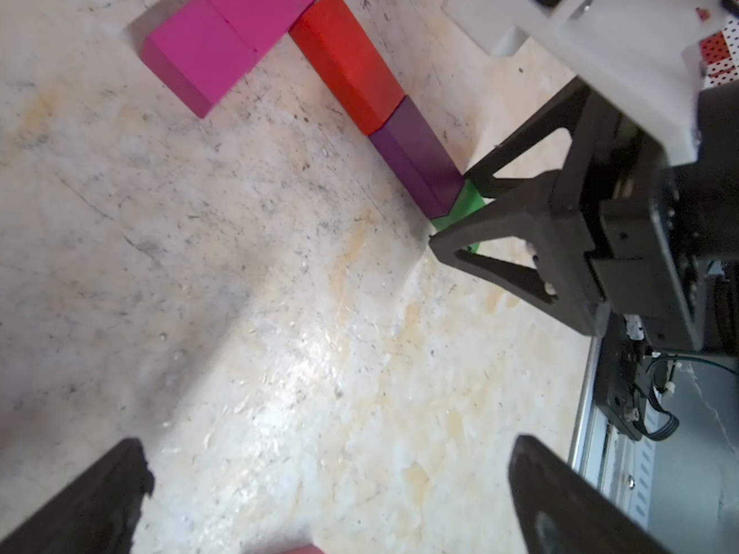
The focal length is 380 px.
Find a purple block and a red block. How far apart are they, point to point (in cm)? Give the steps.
Purple block: pixel (411, 150), depth ≈ 20.1 cm
Red block: pixel (328, 35), depth ≈ 17.8 cm
Difference across the image ≈ 6.3 cm
Depth difference = 20.1 - 17.8 = 2.3 cm
Distance = √(difference across the image² + depth difference²) = √(6.3² + 2.3²) = 6.7 cm
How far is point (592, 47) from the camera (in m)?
0.114
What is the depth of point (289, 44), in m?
0.181
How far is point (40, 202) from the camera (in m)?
0.120
